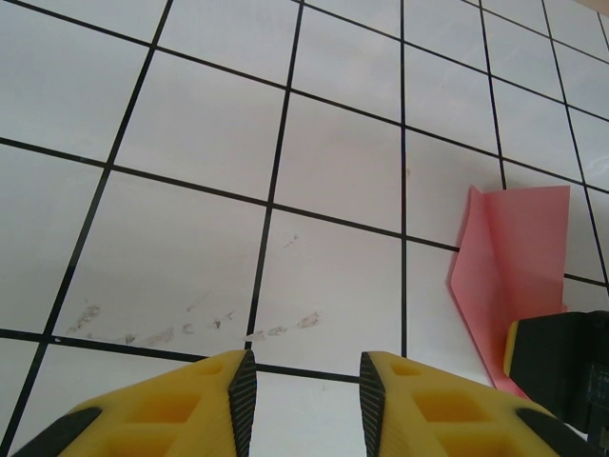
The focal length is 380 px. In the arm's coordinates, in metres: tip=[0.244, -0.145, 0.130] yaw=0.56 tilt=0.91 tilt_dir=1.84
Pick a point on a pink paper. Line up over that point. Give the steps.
Pink paper: at (508, 273)
Spot straight below the gripper: (228, 378)
Error right in the image ≈ 0.209 m
Error up in the image ≈ 0.077 m
Image right, in the arm's axes = (cos(yaw), sin(yaw)) = (cos(0.56), sin(0.56)) = (0.847, 0.531)
Image up, in the arm's axes = (-sin(yaw), cos(yaw)) = (-0.531, 0.847)
Move = error right × image right + error up × image up = 0.209 × (0.847, 0.531) + 0.077 × (-0.531, 0.847) = (0.136, 0.176) m
Goal = tip + move = (0.244, -0.145) + (0.136, 0.176) = (0.380, 0.031) m
Length of the move = √(0.136² + 0.176²) = 0.222 m
Lined up already (within 0.02 m)? 0.222 ≥ 0.02, so no
